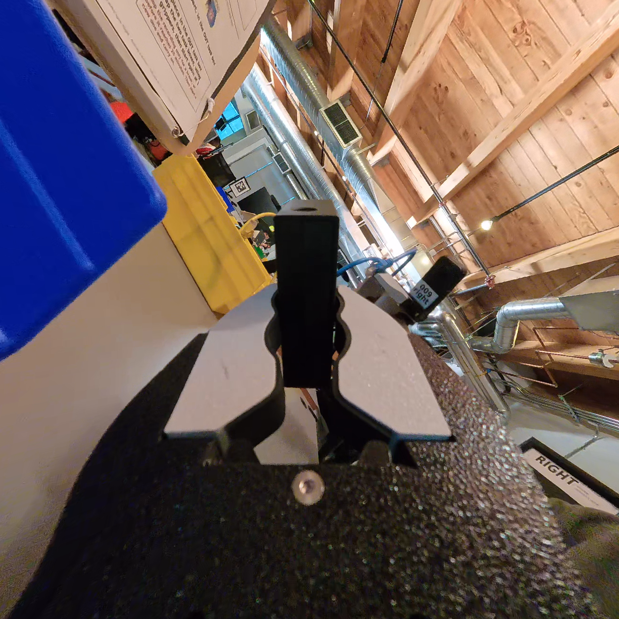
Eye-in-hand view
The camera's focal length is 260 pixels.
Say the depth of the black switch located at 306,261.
about 0.10 m
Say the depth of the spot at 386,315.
about 0.10 m
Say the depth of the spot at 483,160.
about 2.49 m
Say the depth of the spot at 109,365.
about 0.16 m
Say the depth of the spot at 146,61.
about 0.26 m
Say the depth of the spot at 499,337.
about 3.14 m
